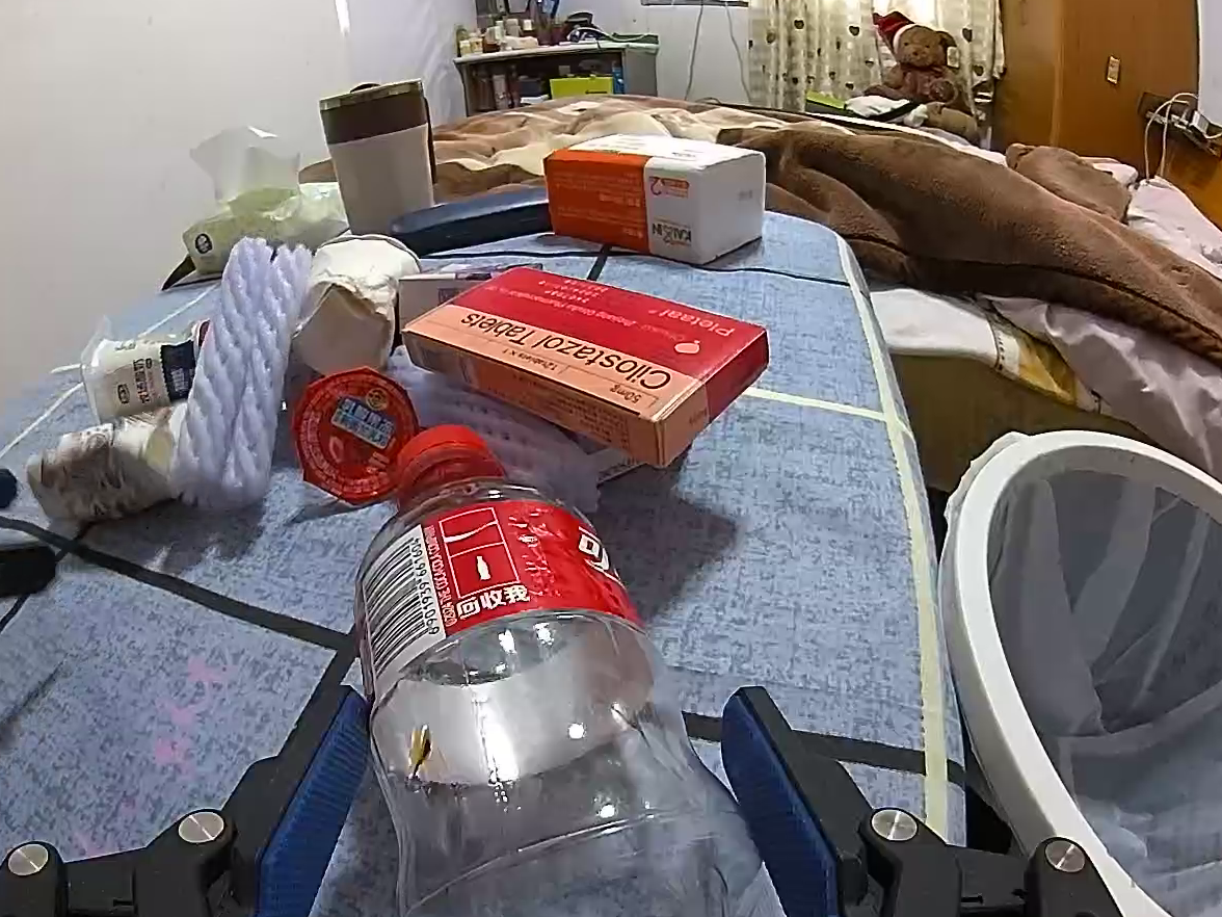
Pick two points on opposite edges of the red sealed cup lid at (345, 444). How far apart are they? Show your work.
Actual size ≈ 4.6 cm
Endpoints: (324, 492), (378, 371)
Apparent size = √((378 − 324)² + (492 − 371)²) = 133 px
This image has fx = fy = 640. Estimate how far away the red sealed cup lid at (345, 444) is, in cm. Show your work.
Distance = focal length × actual size / apparent size = 640 × 4.6 / 133 = 22.1 cm
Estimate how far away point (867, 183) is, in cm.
57.9
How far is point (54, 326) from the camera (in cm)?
105.8
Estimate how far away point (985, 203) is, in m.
0.483
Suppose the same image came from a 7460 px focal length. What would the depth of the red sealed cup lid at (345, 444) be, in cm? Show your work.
Distance = focal length × actual size / apparent size = 7460 × 4.6 / 133 = 258.0 cm
